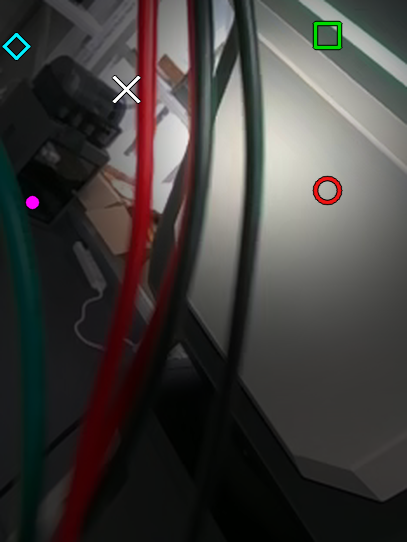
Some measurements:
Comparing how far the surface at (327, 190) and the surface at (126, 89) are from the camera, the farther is the surface at (126, 89).
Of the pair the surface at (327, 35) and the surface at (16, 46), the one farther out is the surface at (16, 46).
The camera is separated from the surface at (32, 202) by 3.2 metres.
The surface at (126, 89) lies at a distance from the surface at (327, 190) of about 3.3 metres.
